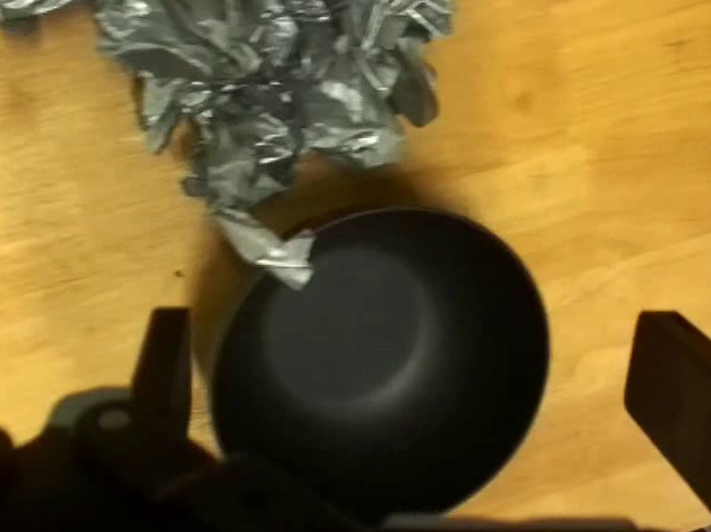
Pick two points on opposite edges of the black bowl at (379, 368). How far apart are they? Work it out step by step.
Actual size ≈ 15.6 cm
Opposite edges: (250, 289), (529, 425)
Size in pixels = √((529 - 250)² + (425 - 289)²) = 310 px
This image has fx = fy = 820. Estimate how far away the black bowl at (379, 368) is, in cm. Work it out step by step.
Distance = focal length · actual size / size in pixels = 820 · 15.6 / 310 = 41.3 cm
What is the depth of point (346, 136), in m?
0.362
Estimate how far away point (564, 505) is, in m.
0.534
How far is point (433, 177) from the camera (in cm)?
43.3
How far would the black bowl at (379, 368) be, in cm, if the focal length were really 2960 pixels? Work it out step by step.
Distance = focal length · actual size / size in pixels = 2960 · 15.6 / 310 = 149.0 cm
